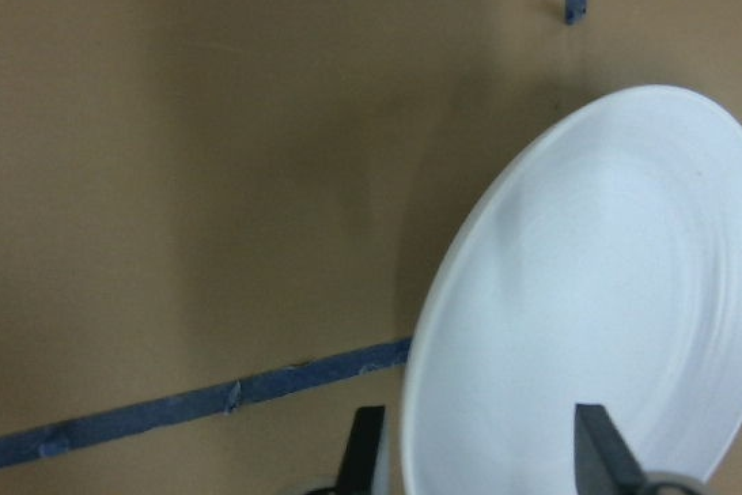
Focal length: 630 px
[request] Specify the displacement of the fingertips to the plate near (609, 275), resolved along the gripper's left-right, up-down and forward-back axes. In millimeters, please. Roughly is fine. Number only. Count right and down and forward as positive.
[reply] +66, -18, +122
